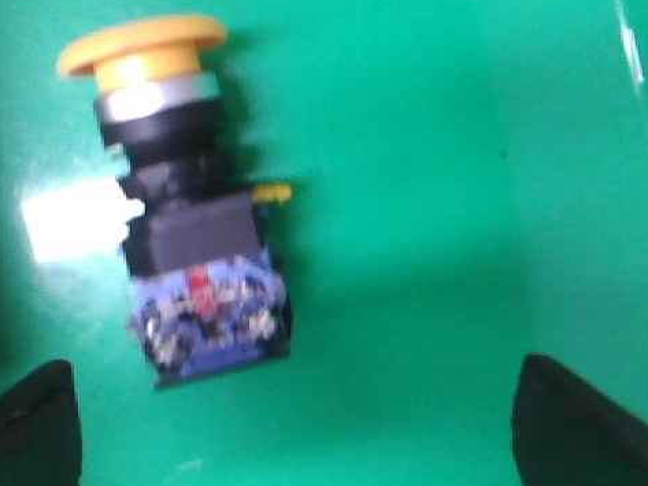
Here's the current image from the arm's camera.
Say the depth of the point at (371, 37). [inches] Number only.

7.2

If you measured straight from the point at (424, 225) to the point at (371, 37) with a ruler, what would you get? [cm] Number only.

5.3

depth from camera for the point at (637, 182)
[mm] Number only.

191

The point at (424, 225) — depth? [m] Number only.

0.187

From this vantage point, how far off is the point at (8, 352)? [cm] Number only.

18.0

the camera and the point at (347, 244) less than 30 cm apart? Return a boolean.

true

